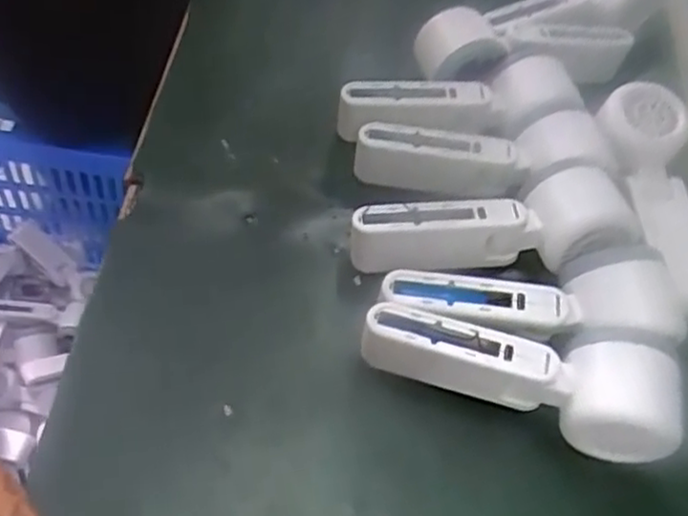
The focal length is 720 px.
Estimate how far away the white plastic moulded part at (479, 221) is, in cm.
43.2
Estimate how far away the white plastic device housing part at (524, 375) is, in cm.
39.0
